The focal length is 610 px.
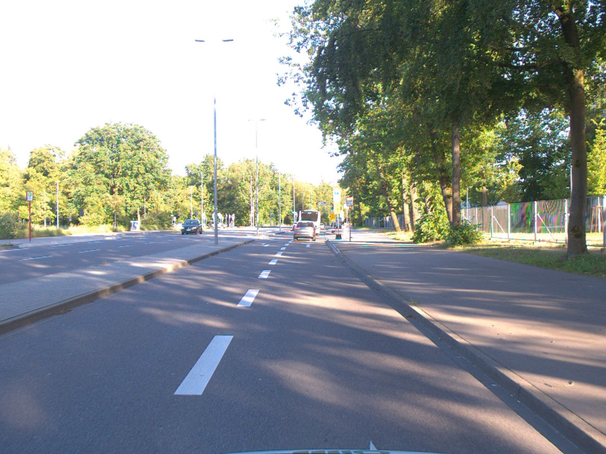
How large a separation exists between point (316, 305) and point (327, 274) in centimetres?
700

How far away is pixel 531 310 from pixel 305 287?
240 inches

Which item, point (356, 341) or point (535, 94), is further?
point (535, 94)

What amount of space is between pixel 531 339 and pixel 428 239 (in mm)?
28635

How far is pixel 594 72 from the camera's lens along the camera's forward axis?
1927 cm

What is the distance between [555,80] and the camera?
17.7m

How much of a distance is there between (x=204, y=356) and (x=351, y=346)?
1.89m

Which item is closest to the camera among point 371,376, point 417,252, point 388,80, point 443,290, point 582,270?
point 371,376

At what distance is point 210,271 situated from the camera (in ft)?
61.0

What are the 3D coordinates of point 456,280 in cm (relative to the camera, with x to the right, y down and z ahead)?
(360, 120, 1436)

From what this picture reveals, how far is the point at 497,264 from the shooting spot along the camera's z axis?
18188mm

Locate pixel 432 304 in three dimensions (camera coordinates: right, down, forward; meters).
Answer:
(2.26, 1.29, 10.68)

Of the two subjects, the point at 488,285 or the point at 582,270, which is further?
the point at 582,270

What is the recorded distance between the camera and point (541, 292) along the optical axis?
37.9 feet

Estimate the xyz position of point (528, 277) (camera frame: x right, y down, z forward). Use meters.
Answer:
(5.25, 1.13, 14.21)

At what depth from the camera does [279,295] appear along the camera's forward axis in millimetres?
12940

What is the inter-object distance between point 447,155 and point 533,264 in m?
15.9

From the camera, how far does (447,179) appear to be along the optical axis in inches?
1258

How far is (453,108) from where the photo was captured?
1865 centimetres

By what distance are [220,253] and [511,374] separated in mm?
22819

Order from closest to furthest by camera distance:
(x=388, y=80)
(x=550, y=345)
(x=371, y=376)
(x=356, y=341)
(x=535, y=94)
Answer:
(x=371, y=376)
(x=550, y=345)
(x=356, y=341)
(x=535, y=94)
(x=388, y=80)

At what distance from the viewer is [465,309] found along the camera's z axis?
9894 mm

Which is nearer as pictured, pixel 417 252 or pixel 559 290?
pixel 559 290
